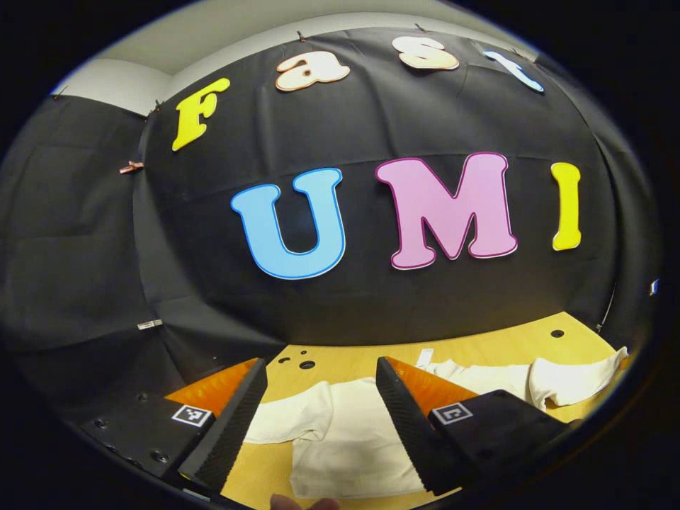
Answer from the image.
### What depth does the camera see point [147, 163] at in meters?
0.619 m.

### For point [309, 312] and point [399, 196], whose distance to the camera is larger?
Point [309, 312].

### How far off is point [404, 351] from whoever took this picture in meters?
0.639 m.

